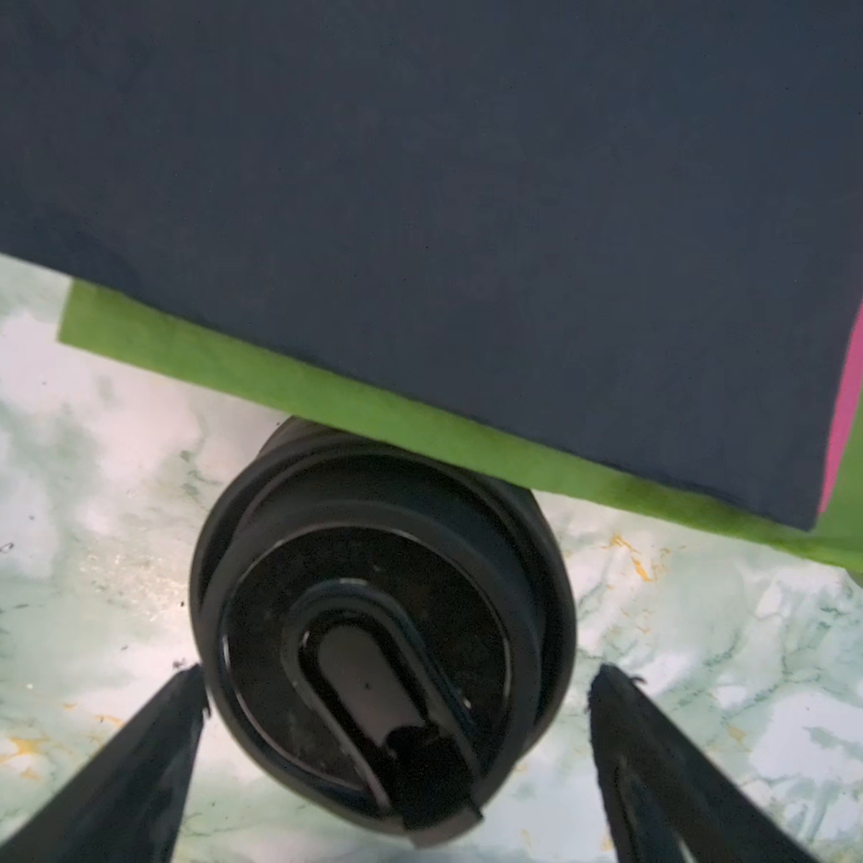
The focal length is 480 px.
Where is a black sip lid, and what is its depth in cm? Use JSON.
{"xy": [382, 595], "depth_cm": 9.0}
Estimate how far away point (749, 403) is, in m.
0.11
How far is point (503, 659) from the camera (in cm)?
9.3
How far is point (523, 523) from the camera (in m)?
0.10
